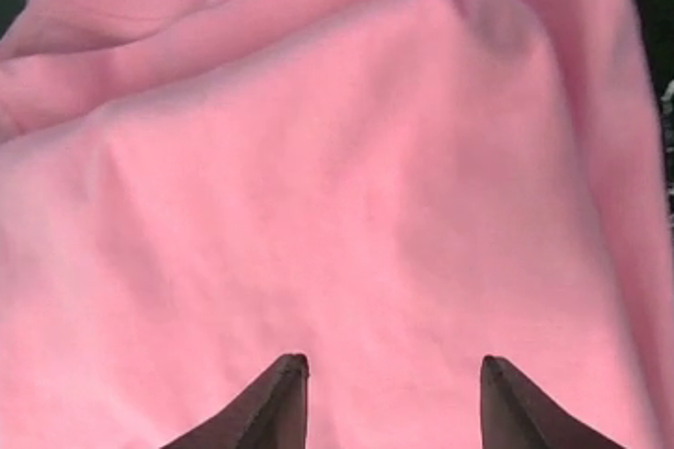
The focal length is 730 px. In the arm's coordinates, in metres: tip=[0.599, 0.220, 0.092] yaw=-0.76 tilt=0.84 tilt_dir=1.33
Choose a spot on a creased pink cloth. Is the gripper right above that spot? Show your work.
Creased pink cloth: pixel (399, 187)
Going straight down, the gripper lands at: (482, 321)
Gap right in the picture: about -0.022 m
Gap up in the picture: about 0.035 m
Picture right, in the arm's axes = (cos(yaw), sin(yaw)) = (cos(-0.76), sin(-0.76)) = (0.725, -0.689)
Picture up, in the arm's axes = (-sin(yaw), cos(yaw)) = (0.689, 0.725)
Move = gap right * picture right + gap up * picture up = -0.022 * (0.725, -0.689) + 0.035 * (0.689, 0.725) = (0.008, 0.041) m
Goal = tip + move = (0.599, 0.220) + (0.008, 0.041) = (0.607, 0.261) m
Length of the move = sqrt(0.008^2 + 0.041^2) = 0.042 m
Lined up (within 0.02 m)? 0.042 >= 0.02, so no
